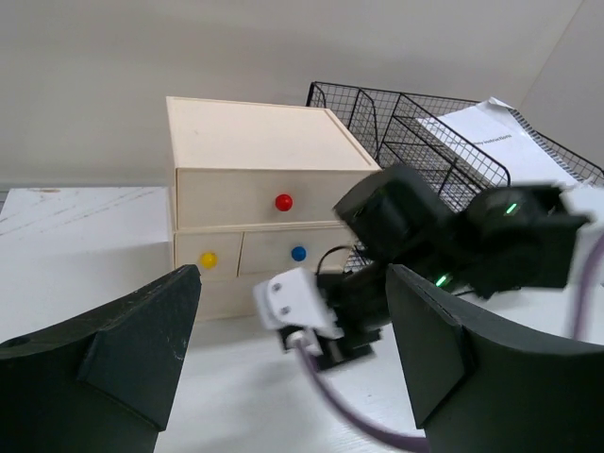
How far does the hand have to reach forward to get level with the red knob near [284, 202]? 19.5 cm
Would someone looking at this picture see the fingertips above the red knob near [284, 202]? no
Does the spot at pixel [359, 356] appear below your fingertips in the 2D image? yes
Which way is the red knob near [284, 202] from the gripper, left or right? left
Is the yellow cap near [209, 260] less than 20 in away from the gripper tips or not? yes
